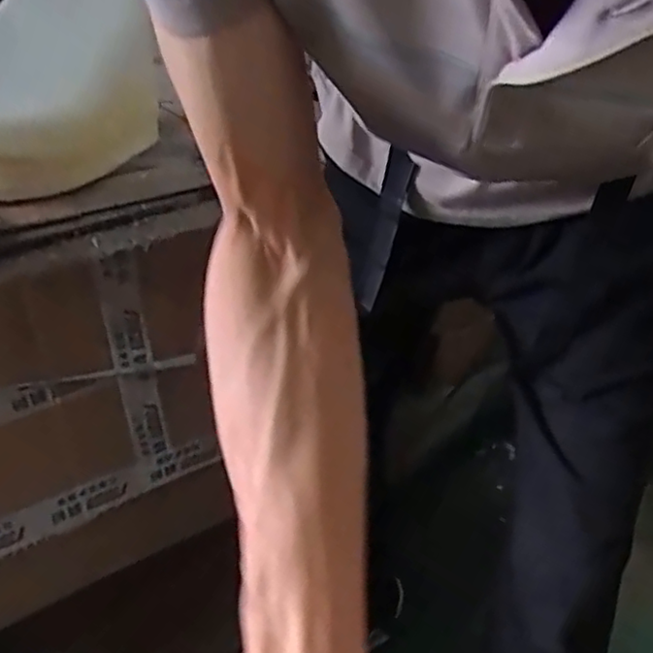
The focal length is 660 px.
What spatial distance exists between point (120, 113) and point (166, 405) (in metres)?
0.41

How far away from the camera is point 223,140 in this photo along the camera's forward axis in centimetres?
30.8

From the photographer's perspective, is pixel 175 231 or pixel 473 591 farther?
pixel 473 591

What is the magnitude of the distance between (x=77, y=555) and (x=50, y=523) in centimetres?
6.1

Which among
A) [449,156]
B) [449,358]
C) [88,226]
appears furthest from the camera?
[449,358]

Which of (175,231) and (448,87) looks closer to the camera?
(448,87)

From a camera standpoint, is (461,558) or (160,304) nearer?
(160,304)

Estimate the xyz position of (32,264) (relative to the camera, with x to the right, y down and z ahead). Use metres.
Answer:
(-0.284, -0.059, 0.637)

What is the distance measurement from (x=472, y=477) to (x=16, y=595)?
0.97m

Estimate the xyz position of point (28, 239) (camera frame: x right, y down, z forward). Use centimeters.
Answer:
(-28.7, -8.4, 63.7)

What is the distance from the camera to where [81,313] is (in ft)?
2.33

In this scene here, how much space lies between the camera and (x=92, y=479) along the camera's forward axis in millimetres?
740

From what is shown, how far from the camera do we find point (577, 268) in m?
0.52

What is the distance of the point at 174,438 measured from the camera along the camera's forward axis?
784 mm

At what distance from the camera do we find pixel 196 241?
2.384 feet

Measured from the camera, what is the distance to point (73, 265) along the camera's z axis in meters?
0.68

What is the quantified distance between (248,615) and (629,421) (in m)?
0.36

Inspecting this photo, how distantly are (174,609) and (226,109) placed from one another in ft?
3.36

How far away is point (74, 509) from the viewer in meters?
0.74

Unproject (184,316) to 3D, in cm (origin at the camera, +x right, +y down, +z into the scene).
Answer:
(-15.7, -1.0, 73.2)

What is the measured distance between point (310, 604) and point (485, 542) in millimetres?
1119

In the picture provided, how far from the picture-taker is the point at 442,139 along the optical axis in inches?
12.75

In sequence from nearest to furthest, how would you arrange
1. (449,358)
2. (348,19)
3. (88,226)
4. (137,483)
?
(348,19) → (88,226) → (137,483) → (449,358)
